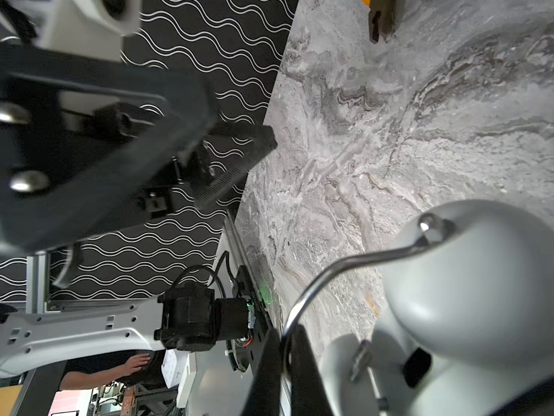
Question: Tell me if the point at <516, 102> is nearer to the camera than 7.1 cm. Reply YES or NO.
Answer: NO

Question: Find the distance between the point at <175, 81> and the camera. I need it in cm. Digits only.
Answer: 9.1

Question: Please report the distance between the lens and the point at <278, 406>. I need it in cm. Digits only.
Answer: 6.3

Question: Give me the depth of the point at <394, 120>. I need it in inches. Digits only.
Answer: 9.5

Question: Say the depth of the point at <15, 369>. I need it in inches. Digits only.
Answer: 12.7

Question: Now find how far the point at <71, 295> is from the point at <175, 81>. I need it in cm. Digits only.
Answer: 78.0

